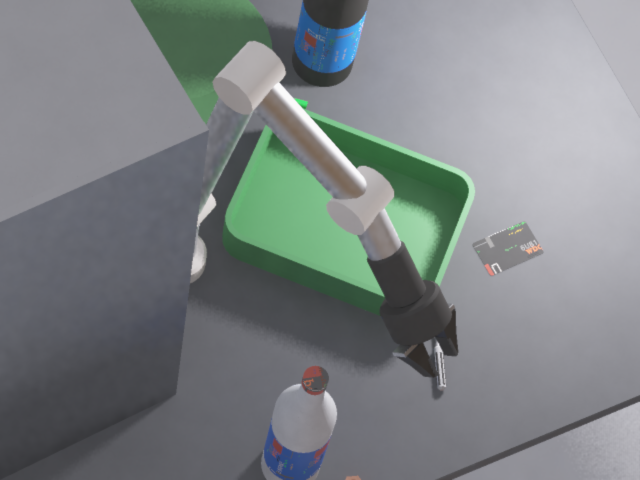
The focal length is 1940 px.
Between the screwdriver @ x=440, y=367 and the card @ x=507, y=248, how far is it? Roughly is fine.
Around 21 cm
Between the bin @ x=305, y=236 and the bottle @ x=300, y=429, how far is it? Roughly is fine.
Around 41 cm
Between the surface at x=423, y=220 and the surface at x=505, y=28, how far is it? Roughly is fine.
Around 35 cm
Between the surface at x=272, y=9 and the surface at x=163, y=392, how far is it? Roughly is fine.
Around 63 cm
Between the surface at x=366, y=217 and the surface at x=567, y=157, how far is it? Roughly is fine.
Around 63 cm
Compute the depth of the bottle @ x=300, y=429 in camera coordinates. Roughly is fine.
Around 231 cm
